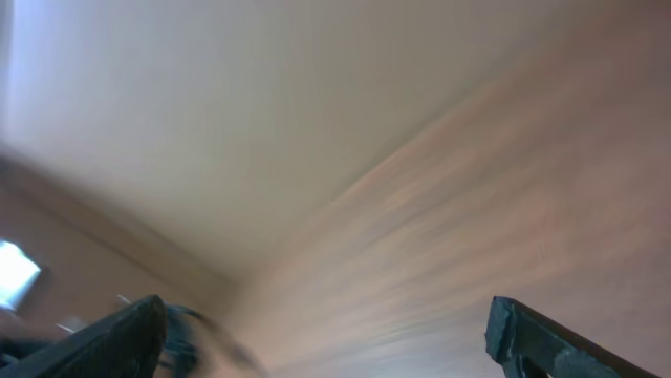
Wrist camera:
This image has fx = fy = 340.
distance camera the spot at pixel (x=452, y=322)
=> 29.9cm
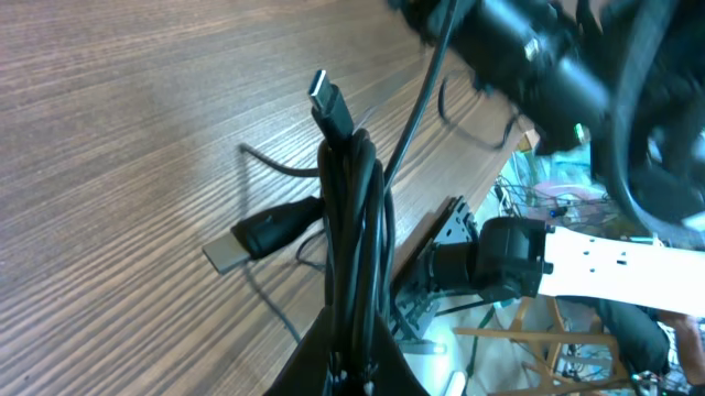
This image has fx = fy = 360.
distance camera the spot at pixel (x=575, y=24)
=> 20.4cm
